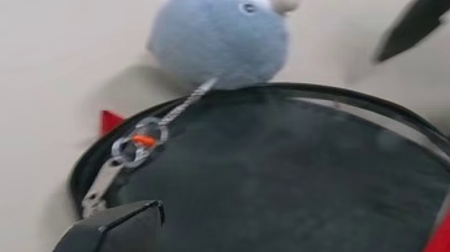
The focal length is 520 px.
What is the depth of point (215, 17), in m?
0.273
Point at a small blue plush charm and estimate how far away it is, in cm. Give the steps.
Position in the image: (219, 29)
Opposite edges: (156, 15), (286, 48)
Span in the image = sqrt((286 - 156)**2 + (48 - 15)**2) = 134 px
True span ~ 7.5 cm
Depth = focal length * true span / span in the image = 520 * 7.5 / 134 = 29.1 cm
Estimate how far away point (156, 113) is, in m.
0.267
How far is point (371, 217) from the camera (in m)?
0.233
